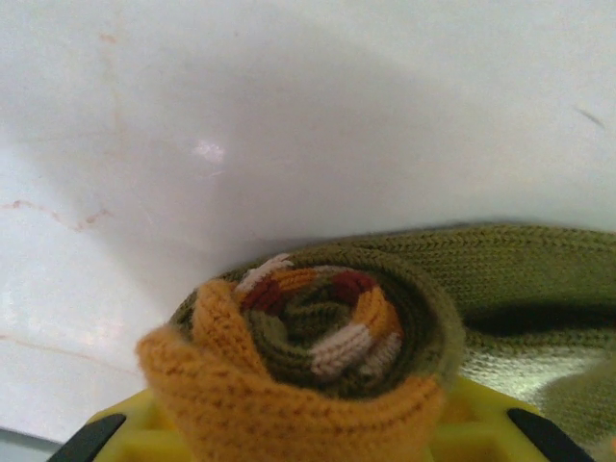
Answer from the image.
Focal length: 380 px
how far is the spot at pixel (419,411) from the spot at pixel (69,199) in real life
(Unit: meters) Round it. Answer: Approx. 0.08 meters.
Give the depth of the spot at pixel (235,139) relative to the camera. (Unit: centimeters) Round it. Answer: Approx. 7 centimeters.
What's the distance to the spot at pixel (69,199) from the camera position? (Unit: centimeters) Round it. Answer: Approx. 8 centimeters.
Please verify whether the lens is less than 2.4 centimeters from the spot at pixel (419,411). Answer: No.
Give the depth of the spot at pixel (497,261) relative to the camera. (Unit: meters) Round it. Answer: Approx. 0.07 meters.
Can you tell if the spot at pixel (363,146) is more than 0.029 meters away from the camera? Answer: Yes.
